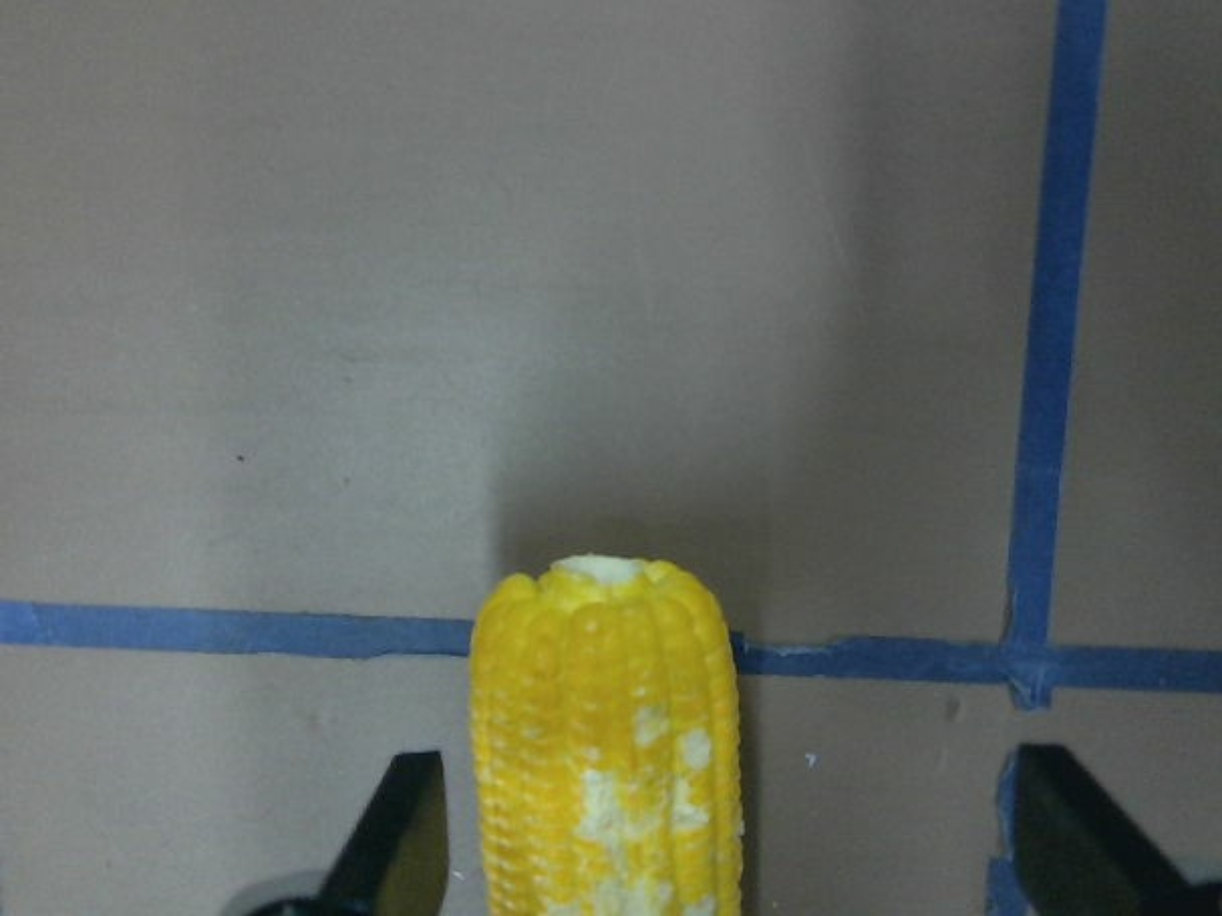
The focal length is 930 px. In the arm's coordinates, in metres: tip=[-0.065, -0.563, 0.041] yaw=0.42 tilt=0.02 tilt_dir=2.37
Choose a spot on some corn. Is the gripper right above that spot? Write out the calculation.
Corn: pixel (600, 663)
Spot straight below the gripper: (720, 760)
Gap right in the image ≈ -0.021 m
Gap up in the image ≈ 0.019 m
Image right, in the arm's axes = (cos(yaw), sin(yaw)) = (cos(0.42), sin(0.42)) = (0.913, 0.408)
Image up, in the arm's axes = (-sin(yaw), cos(yaw)) = (-0.408, 0.913)
Move = gap right * image right + gap up * image up = -0.021 * (0.913, 0.408) + 0.019 * (-0.408, 0.913) = (-0.027, 0.009) m
New position = tip + move = (-0.065, -0.563) + (-0.027, 0.009) = (-0.092, -0.554) m
Distance to move = sqrt((-0.027)^2 + 0.009^2) = 0.028 m
Lined up (within 0.02 m)? 0.028 >= 0.02, so no
